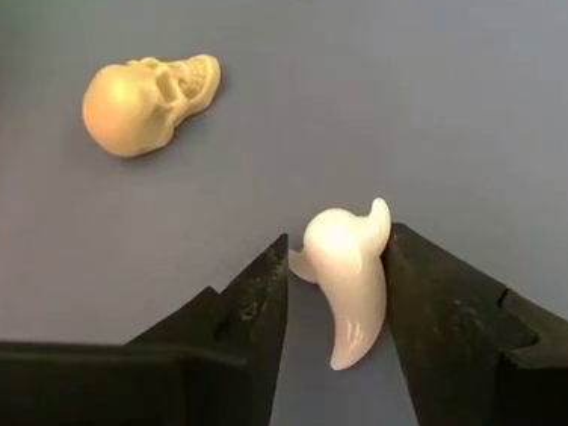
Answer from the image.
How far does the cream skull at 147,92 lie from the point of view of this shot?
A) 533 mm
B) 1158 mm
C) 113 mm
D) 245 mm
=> C
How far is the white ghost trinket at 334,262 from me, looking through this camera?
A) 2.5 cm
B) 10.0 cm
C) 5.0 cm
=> B
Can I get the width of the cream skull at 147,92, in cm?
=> 2.1 cm
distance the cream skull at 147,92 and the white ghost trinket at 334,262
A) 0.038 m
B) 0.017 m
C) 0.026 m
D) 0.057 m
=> D
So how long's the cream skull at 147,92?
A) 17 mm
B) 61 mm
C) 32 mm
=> C
